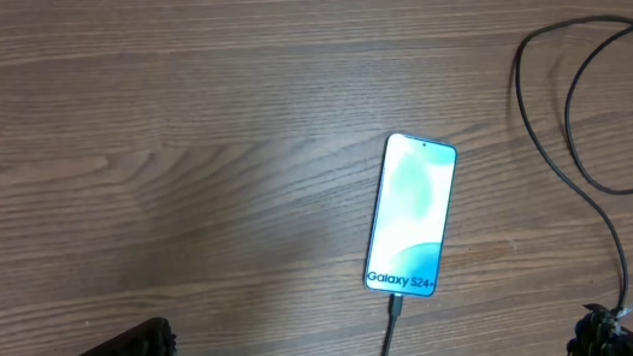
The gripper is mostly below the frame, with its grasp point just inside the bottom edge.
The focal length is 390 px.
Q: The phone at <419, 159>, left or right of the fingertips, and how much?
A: 5.7 cm right to line up with the phone at <419, 159>.
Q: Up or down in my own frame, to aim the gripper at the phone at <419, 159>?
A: In the gripper's frame, the vertical direction toward the phone at <419, 159> is down.
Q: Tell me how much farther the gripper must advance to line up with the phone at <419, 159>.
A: 30.6 cm or so.
